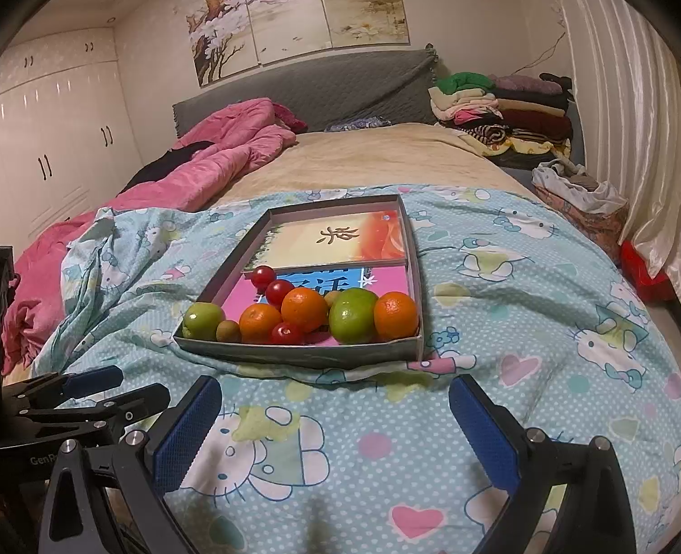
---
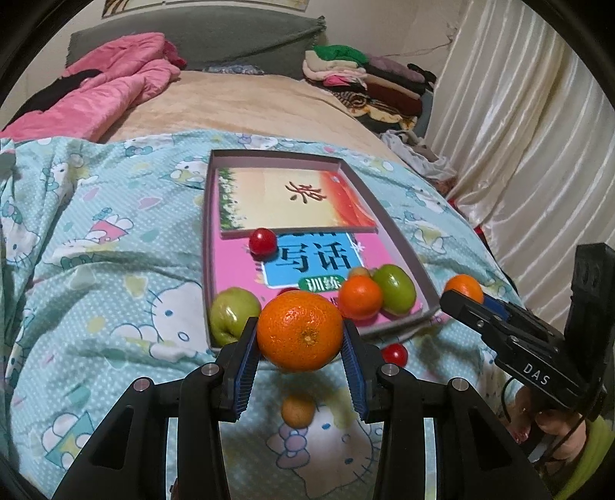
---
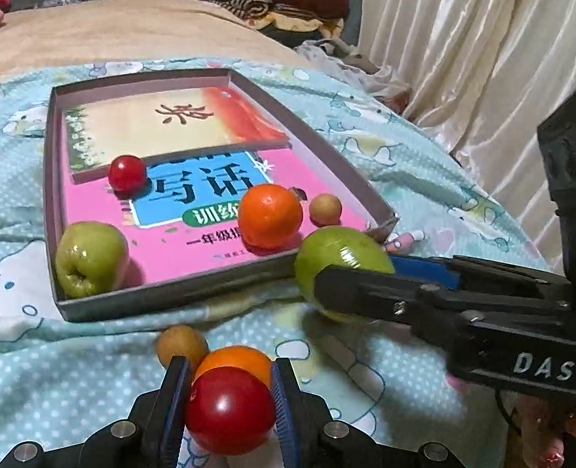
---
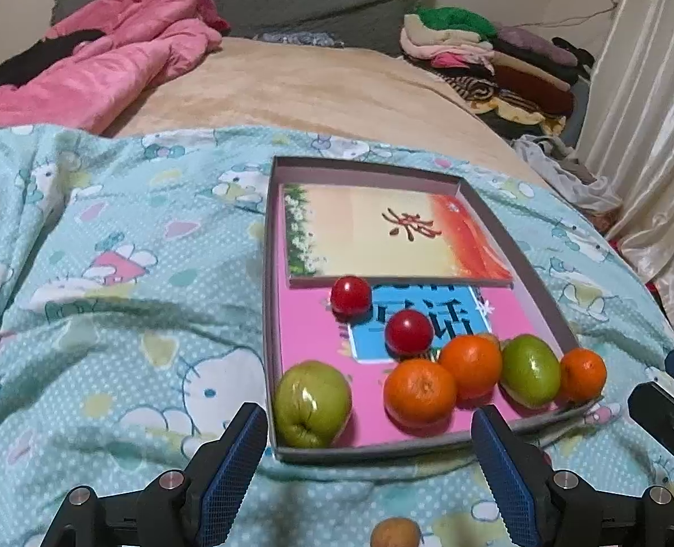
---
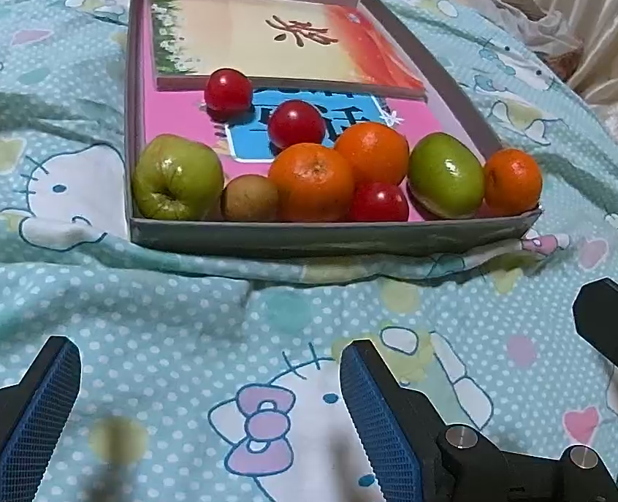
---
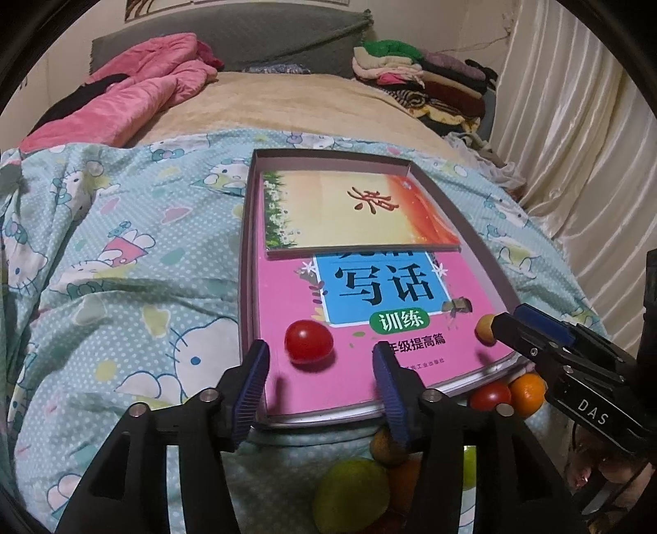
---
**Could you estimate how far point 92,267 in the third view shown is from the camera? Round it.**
About 13cm

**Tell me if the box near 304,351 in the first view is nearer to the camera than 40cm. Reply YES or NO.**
YES

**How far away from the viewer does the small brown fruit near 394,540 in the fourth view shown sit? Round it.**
About 13cm

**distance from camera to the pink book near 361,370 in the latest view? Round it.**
About 16cm

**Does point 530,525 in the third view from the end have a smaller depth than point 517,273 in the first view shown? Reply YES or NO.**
YES

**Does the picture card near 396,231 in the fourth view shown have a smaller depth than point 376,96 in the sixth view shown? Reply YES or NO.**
YES

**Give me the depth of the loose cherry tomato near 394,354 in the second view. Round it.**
About 19cm

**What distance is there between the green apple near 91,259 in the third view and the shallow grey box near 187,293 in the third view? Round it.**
About 5cm

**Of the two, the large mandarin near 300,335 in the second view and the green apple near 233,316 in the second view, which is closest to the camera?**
The large mandarin

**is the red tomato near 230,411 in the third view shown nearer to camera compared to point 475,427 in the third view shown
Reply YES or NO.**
YES

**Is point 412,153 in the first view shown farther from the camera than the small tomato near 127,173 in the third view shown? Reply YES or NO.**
YES

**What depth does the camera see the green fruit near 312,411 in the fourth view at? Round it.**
About 15cm

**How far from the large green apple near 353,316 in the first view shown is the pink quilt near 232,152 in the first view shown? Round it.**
About 94cm

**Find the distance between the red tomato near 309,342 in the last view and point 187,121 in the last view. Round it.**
About 57cm

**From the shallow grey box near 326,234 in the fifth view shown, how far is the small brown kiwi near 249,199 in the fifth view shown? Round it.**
About 4cm

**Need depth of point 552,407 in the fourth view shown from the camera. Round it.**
About 20cm

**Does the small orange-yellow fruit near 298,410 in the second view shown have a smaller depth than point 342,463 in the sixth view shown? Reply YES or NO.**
NO

